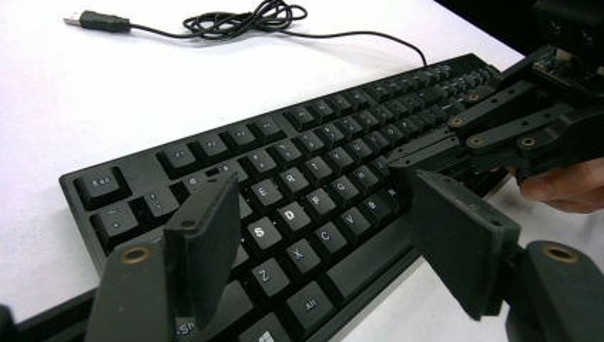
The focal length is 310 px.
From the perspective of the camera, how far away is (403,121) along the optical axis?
23.7 centimetres

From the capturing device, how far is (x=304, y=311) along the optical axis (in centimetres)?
13.2

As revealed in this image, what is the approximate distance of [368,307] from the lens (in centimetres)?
15.9

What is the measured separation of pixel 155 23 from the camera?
10.89 inches

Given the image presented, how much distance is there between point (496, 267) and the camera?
0.07 m

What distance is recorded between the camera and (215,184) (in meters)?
0.09

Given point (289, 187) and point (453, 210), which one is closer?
point (453, 210)

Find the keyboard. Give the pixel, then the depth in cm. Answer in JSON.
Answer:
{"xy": [321, 164], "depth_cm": 18.5}

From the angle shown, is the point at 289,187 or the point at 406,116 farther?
the point at 406,116

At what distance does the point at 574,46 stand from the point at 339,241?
0.16m

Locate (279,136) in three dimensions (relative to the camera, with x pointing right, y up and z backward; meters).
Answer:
(-0.013, 0.022, -0.194)

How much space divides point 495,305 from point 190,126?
0.19m

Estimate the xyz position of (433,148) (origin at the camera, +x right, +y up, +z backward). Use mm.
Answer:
(76, 12, -176)

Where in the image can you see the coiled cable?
(242, 17)

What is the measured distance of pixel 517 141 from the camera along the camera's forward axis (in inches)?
5.95

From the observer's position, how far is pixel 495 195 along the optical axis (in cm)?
24.5

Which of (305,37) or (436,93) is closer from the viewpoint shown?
(436,93)

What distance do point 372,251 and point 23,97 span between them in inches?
8.86

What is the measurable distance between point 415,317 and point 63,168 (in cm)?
20.3
